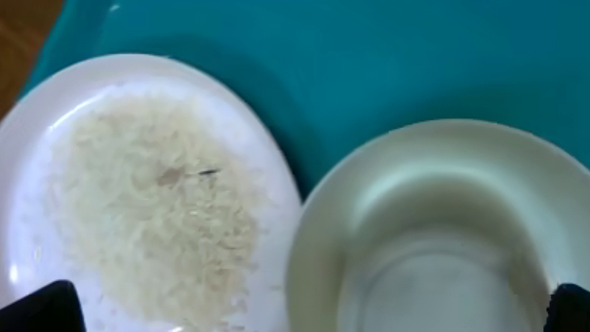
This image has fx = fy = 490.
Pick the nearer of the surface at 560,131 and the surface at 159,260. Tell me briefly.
The surface at 560,131.
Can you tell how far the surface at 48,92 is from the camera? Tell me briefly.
About 24.6 centimeters.
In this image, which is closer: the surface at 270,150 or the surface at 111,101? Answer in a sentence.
The surface at 270,150 is nearer the lens.
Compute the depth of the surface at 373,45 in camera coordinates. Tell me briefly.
Roughly 21.8 centimeters from the viewpoint.
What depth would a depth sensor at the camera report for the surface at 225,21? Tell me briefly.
Approximately 23.9 centimeters.
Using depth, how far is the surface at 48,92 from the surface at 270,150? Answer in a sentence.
I get 12.1 centimeters.
